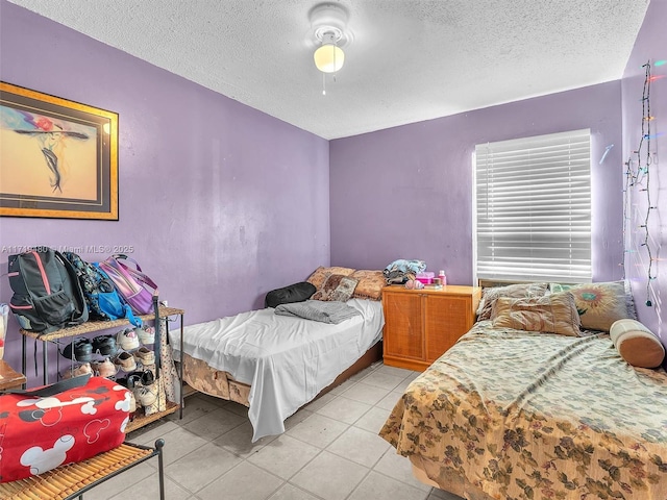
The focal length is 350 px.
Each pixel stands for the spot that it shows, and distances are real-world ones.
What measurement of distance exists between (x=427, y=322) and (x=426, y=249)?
926 mm

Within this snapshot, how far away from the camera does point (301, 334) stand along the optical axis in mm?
2637

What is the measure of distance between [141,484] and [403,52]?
315 centimetres

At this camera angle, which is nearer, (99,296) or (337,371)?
(99,296)

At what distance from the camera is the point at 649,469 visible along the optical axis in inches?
46.0

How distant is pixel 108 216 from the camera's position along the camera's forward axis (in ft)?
7.86

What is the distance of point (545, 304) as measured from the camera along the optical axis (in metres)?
2.64

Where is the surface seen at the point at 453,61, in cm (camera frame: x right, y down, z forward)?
(92, -144, 264)

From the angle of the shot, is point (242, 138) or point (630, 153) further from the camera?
point (242, 138)

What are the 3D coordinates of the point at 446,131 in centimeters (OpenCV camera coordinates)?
(124, -130, 379)

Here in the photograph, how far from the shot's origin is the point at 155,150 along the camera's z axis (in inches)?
106

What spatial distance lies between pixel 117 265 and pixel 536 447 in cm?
249

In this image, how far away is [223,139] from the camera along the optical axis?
322cm

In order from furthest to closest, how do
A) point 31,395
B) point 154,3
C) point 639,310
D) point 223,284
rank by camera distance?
point 223,284 → point 639,310 → point 154,3 → point 31,395

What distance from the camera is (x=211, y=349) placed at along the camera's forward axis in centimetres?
241

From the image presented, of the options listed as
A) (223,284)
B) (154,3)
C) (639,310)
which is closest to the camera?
(154,3)

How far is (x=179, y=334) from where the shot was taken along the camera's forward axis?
8.84 ft

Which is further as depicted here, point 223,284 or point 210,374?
point 223,284

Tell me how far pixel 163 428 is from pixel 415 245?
2984 millimetres

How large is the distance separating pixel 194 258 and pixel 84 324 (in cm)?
107

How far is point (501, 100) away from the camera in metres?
3.38

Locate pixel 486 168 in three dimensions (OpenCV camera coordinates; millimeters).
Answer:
(1588, -851, 3594)

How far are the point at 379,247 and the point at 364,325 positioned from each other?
1.31m
